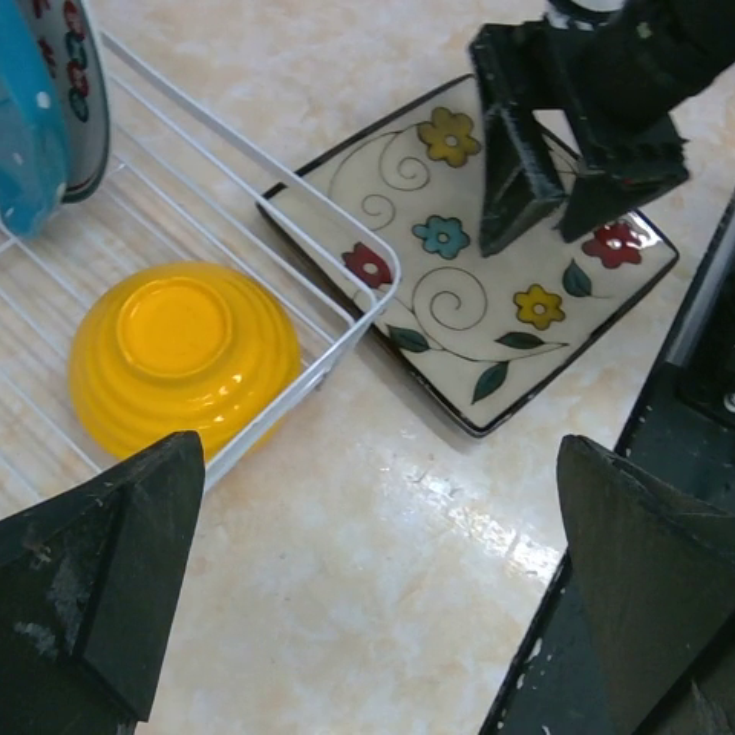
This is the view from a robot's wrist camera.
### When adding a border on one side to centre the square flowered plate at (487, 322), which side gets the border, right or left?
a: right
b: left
a

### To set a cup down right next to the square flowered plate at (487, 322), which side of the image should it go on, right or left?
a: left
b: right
b

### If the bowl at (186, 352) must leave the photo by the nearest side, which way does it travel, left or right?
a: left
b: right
a

